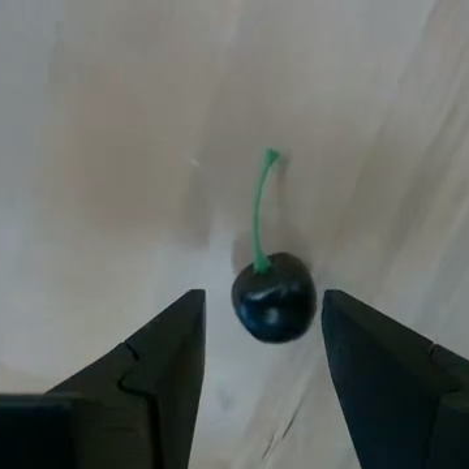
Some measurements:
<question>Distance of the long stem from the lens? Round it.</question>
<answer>12 cm</answer>
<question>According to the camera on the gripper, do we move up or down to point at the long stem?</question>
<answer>up</answer>
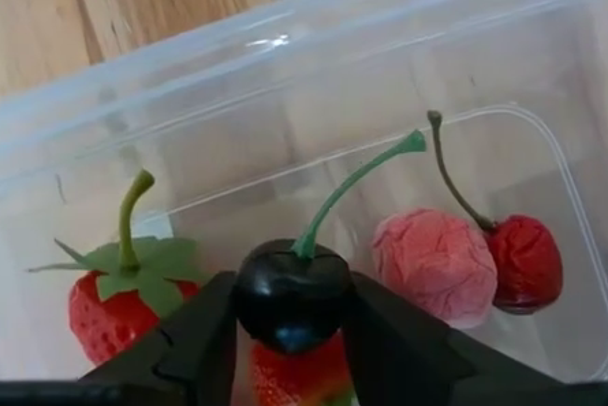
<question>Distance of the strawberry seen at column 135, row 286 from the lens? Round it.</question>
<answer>11 cm</answer>
